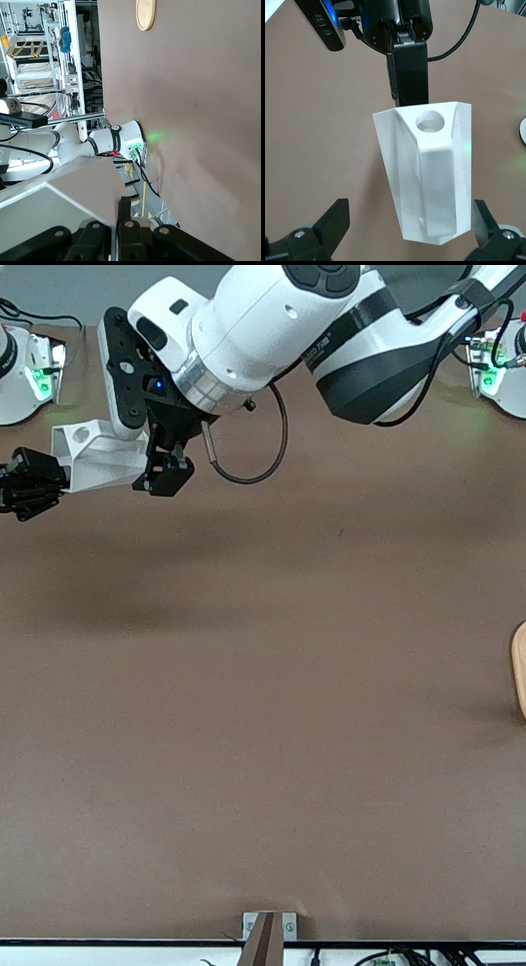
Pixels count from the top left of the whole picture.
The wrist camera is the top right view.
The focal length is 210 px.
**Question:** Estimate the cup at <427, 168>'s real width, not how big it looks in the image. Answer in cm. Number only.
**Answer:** 8.2

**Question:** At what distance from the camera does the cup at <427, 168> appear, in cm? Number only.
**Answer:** 15.9

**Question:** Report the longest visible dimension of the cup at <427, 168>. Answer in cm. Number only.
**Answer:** 12.8

